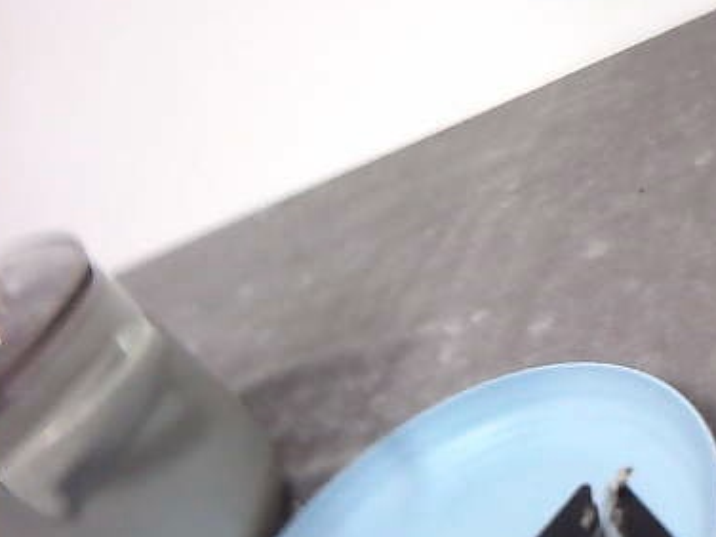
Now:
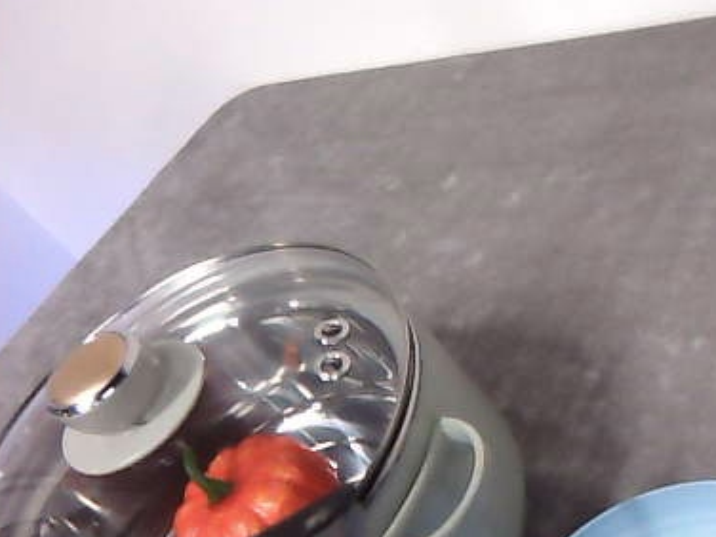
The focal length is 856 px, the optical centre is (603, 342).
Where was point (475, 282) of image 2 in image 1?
[259, 352]
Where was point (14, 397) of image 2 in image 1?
out of view
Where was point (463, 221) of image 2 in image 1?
[254, 312]
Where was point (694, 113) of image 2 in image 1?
[476, 169]
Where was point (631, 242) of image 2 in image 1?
[415, 270]
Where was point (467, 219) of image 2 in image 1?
[258, 310]
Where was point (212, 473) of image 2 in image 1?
out of view
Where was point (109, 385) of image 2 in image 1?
out of view
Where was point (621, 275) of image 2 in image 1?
[405, 295]
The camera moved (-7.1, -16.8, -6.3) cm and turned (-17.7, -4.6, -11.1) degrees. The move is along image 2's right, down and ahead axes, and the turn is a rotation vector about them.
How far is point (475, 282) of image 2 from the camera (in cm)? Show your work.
Same point in image 1: (259, 352)
Lens distortion: small
Without the rotation = (259, 352) rotated by (17.7, 4.6, 11.1) degrees = (350, 22)
Shift in y = 22 - 282 = -260 px
Pixels from centre = 22 - 342 = -320 px
Depth = (focal length × move down - pixels from centre × move ahead) / shift = (856 × (-16.8) - (-320) × (-6.3)) / (-260) = (-14380.8 - 2016) / (-260) = -16396.8 / (-260) = 63.1 cm
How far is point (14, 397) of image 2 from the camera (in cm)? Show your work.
Same point in image 1: out of view, so can't triangulate
Depth by eye ≈ 76.0 cm
